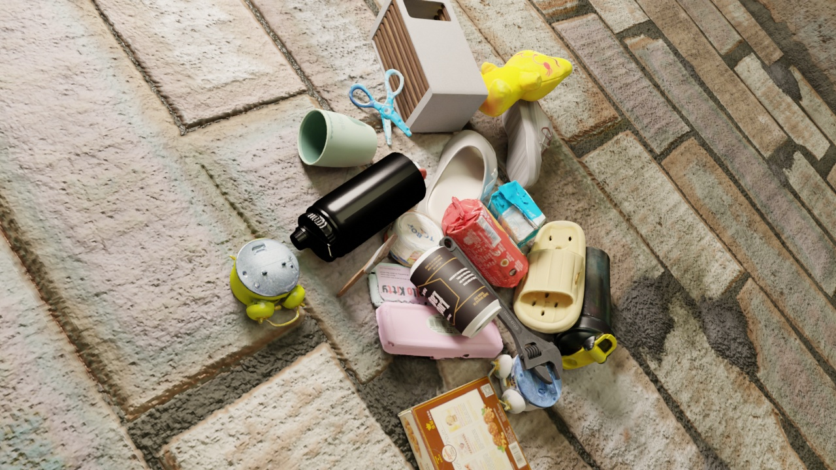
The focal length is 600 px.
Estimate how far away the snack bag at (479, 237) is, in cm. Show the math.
Edges: (450, 204), (520, 280)
Actual span parallel to the image plane ≈ 16.6 cm
Apparent span = √((520 − 450)² + (280 − 204)²) = 103 px
Distance from the camera = focal length × actual span / apparent span = 600 × 16.6 / 103 = 96.7 cm
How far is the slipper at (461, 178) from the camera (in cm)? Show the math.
Edges: (483, 136), (438, 226)
Actual span parallel to the image plane ≈ 17.3 cm
Apparent span = √((483 − 438)² + (226 − 136)²) = 101 px
Distance from the camera = focal length × actual span / apparent span = 600 × 17.3 / 101 = 102.8 cm
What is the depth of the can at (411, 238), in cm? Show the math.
Edges: (392, 257), (431, 218)
Actual span parallel to the image plane ≈ 8.5 cm
Apparent span = √((431 − 392)² + (257 − 218)²) = 55 px
Distance from the camera = focal length × actual span / apparent span = 600 × 8.5 / 55 = 92.7 cm
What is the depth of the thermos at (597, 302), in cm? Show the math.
Edges: (587, 246), (596, 363)
Actual span parallel to the image plane ≈ 19.9 cm
Apparent span = √((596 − 587)² + (363 − 246)²) = 117 px
Distance from the camera = focal length × actual span / apparent span = 600 × 19.9 / 117 = 102.1 cm
